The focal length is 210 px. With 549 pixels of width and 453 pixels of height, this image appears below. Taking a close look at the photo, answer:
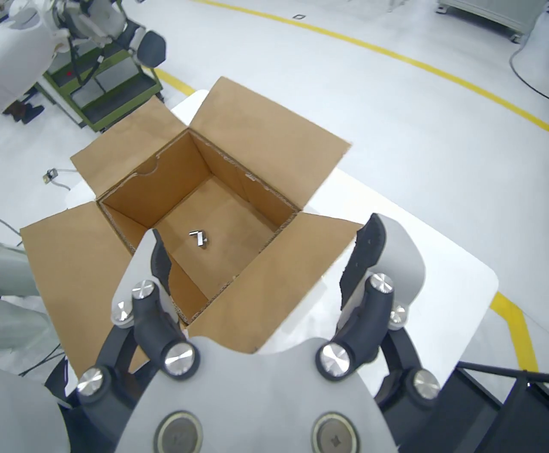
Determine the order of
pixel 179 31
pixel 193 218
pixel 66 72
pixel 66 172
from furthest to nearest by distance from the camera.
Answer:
pixel 179 31
pixel 66 172
pixel 66 72
pixel 193 218

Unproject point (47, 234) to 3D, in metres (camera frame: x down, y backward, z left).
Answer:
(0.027, -0.304, 0.349)

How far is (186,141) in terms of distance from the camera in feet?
1.417

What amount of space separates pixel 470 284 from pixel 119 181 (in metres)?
0.727

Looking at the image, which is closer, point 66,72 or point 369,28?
point 66,72

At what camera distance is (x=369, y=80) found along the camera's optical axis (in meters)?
1.562

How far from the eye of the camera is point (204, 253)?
18.54 inches

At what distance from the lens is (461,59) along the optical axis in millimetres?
1650

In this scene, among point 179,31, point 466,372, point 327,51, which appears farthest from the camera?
point 179,31

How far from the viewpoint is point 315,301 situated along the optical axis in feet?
1.343

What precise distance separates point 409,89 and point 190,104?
5.592 ft

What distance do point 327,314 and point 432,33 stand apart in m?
3.008

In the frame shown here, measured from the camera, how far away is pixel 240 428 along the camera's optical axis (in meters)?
0.044

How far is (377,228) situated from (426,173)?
1440mm

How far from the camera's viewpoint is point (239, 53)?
6.075ft

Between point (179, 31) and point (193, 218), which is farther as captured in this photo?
point (179, 31)

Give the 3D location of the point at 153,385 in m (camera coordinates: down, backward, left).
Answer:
(0.045, -0.051, 0.030)

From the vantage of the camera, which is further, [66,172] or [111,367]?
[66,172]

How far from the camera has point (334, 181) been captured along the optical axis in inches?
20.36

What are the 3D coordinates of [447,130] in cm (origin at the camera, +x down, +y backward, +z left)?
(-59.9, -130.0, -124.2)

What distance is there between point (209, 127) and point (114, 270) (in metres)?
0.300

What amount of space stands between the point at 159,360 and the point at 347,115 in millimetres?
1669

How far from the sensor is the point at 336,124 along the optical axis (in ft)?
4.545
